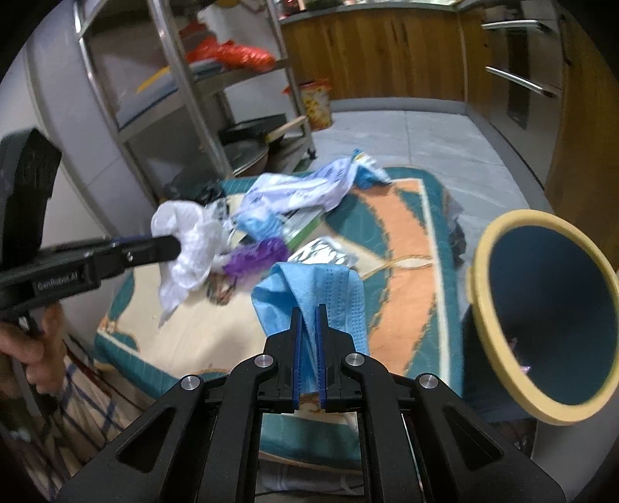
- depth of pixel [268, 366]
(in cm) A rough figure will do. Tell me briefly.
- Relative to the camera, pixel [268, 366] sits at a depth of 7 centimeters.
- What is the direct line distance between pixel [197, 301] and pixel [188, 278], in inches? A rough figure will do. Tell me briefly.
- distance from pixel [197, 301] to pixel [188, 278] is roughly 6 inches
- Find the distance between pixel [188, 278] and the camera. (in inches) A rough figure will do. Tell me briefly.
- Pixel [188, 278] lies at roughly 6 inches from the camera.
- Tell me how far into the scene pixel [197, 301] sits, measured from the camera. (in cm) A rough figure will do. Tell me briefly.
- Seen from the camera, pixel [197, 301] lies at a depth of 28 centimeters.
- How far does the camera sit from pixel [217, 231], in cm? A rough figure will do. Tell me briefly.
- Measured from the camera, pixel [217, 231] is 16 centimeters away.
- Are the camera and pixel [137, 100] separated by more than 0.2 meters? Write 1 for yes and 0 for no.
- 1
